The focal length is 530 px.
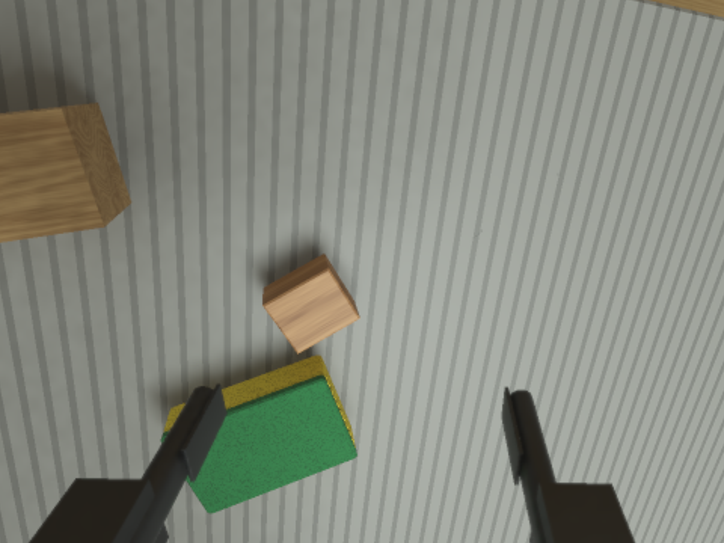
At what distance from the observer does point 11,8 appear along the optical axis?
9.09 inches

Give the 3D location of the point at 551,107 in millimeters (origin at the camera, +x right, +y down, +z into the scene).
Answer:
(97, -83, 270)

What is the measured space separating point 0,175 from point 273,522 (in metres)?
0.24

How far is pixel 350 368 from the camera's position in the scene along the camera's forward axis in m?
0.30

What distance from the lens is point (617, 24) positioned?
261 mm

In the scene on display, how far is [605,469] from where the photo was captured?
14.19 inches

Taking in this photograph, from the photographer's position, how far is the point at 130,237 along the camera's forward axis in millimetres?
264

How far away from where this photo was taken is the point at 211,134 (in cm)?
25.4

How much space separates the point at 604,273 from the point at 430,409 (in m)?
0.13

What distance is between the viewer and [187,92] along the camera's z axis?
248 millimetres

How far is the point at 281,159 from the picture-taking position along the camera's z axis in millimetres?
261

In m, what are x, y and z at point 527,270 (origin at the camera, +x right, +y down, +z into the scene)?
(0.095, 0.000, 0.298)
